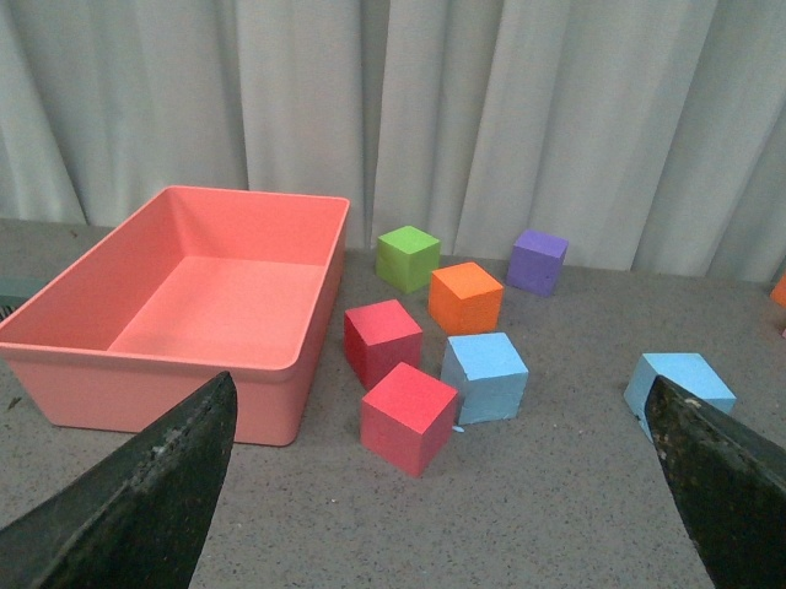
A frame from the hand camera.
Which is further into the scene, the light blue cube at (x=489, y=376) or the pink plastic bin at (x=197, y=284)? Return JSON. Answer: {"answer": "pink plastic bin"}
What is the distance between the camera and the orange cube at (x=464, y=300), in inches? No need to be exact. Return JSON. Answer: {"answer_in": 21}
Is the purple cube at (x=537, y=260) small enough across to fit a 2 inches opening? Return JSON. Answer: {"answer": false}
